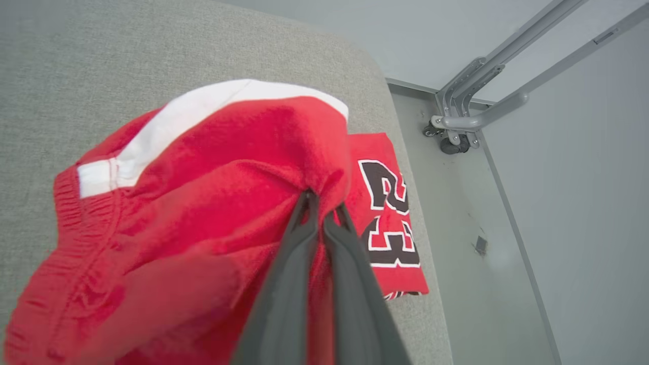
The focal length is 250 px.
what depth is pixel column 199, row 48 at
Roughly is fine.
Around 22 centimetres.
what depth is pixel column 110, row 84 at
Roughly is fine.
Around 18 centimetres.
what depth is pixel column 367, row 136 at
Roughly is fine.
Around 22 centimetres.
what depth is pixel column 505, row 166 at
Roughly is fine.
Around 83 centimetres.
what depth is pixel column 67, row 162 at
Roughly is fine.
Around 15 centimetres.
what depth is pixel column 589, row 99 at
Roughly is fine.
Around 62 centimetres.
